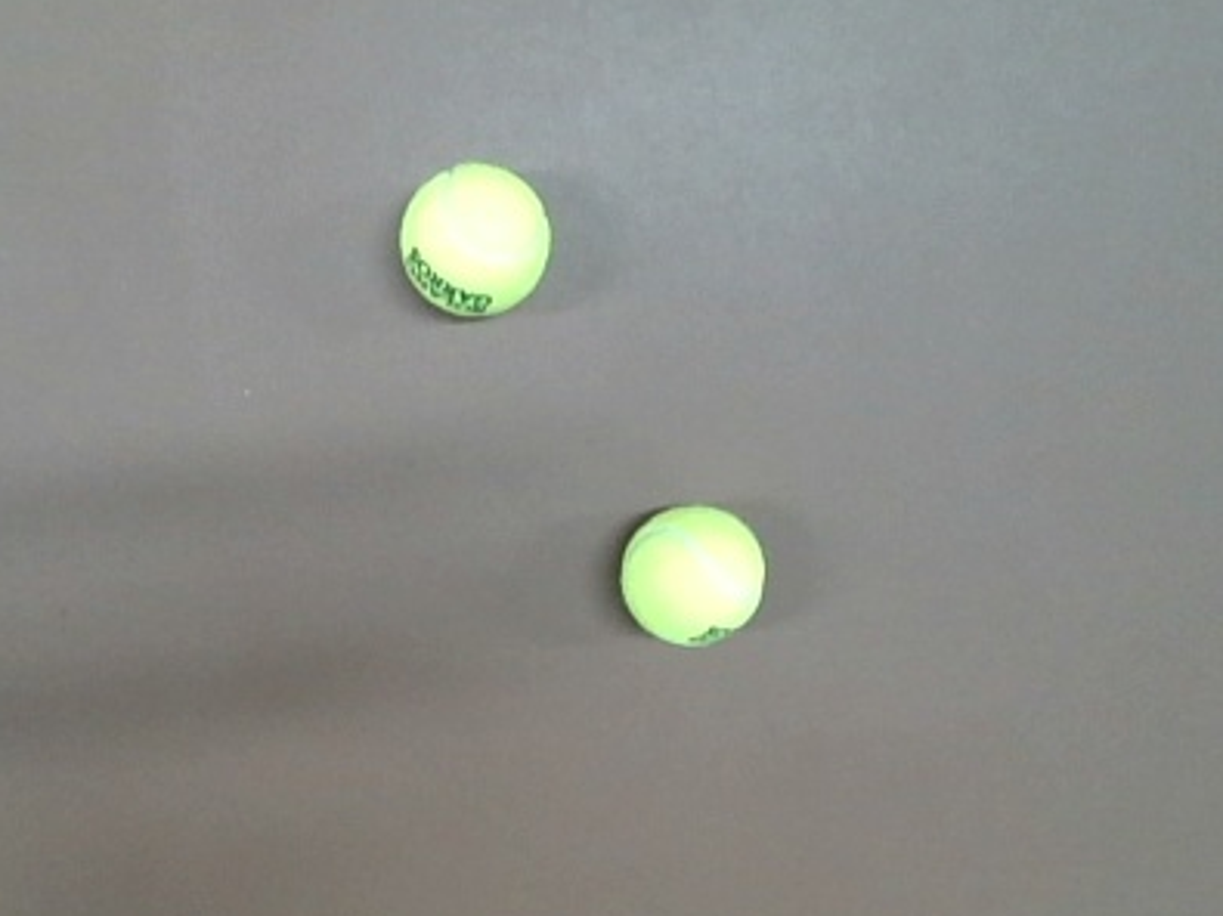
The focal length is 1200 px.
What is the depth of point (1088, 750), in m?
0.630
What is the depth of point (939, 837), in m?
0.645
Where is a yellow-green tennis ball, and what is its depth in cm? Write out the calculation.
Pixel: (475, 224)
Endpoints: (475, 165), (475, 317)
Apparent size = 317 − 165 = 152 px
Actual size ≈ 6.6 cm
Distance = focal length × actual size / apparent size = 1200 × 6.6 / 152 = 52.1 cm
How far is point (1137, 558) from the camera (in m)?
0.604
